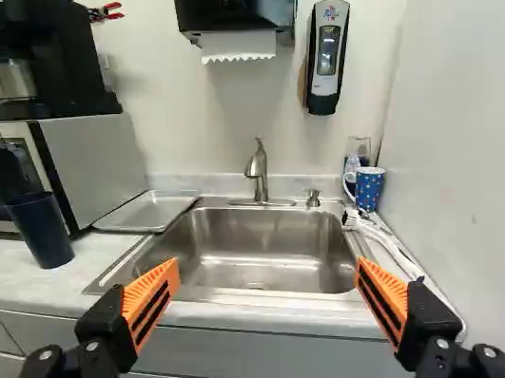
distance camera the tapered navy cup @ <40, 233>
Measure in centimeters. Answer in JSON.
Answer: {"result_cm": 49.2}
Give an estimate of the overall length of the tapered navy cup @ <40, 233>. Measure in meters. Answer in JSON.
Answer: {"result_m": 0.182}
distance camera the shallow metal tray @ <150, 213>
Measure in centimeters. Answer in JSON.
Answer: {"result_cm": 80.0}
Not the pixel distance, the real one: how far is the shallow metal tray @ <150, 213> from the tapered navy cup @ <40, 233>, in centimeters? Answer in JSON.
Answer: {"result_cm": 32.5}
